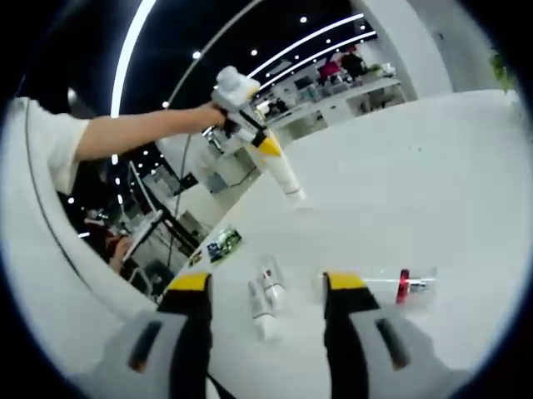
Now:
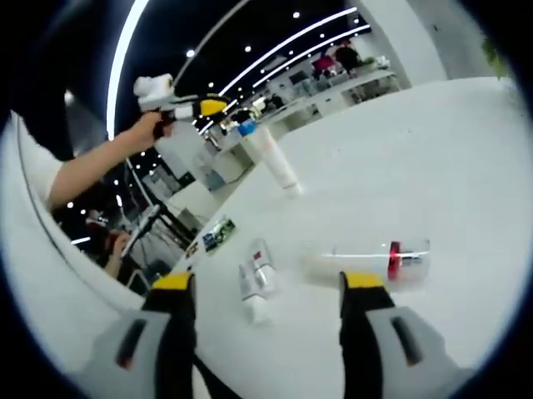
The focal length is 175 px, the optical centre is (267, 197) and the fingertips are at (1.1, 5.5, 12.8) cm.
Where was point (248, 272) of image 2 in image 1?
[258, 290]
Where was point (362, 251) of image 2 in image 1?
[371, 275]
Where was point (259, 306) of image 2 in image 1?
[270, 325]
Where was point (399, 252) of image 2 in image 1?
[408, 278]
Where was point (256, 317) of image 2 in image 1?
[266, 336]
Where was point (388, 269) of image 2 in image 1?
[397, 295]
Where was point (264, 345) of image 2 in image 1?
[275, 361]
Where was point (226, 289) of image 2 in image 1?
[235, 305]
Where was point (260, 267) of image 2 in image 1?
[271, 286]
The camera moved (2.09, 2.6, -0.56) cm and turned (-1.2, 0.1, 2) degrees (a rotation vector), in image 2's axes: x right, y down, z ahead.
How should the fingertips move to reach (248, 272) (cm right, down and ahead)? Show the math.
In image 1: (258, 290)
Lens distortion: too large to triangulate
Estimated depth ≈ 26.6 cm
Right of the camera ≈ -3.1 cm
Down from the camera ≈ 12.3 cm
From the fingertips = (right, down, depth) − fingertips = (-3.1, 12.3, 26.6) − (1.1, 5.5, 12.8) = (-4.2, 6.8, 13.8) cm
Is that point where the fingertips would close? no
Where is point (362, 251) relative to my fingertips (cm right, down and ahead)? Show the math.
In image 1: (371, 275)
Lens distortion: too large to triangulate
Estimated depth ≈ 20.1 cm
Right of the camera ≈ 12.8 cm
Down from the camera ≈ 7.3 cm
From the fingertips = (right, down, depth) − fingertips = (12.8, 7.3, 20.1) − (1.1, 5.5, 12.8) = (11.7, 1.8, 7.3) cm
Is that point where the fingertips would close? no
